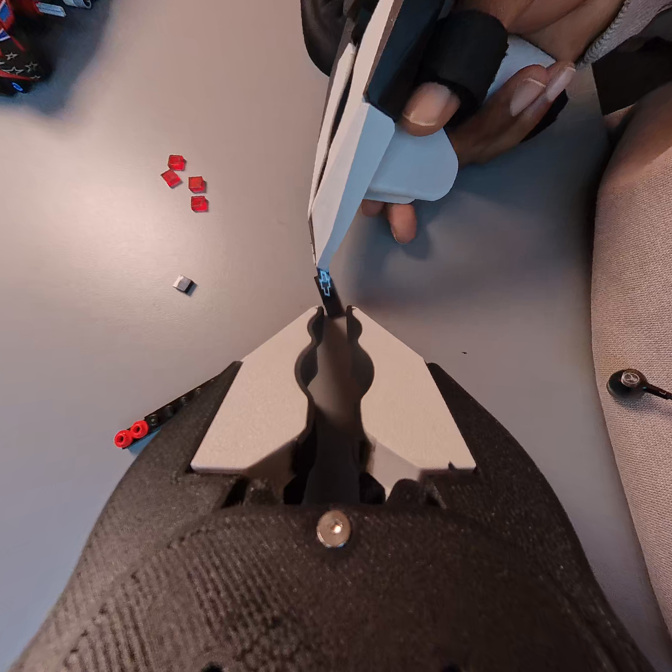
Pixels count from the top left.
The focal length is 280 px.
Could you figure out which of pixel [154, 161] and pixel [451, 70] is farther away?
Pixel [154, 161] is more distant.
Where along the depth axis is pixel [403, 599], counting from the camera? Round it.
Approximately 4 cm.
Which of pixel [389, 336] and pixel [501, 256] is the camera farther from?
Pixel [501, 256], it's more distant.
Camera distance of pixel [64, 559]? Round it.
13 cm, roughly.
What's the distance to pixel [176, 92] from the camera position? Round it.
It's 19 cm away.
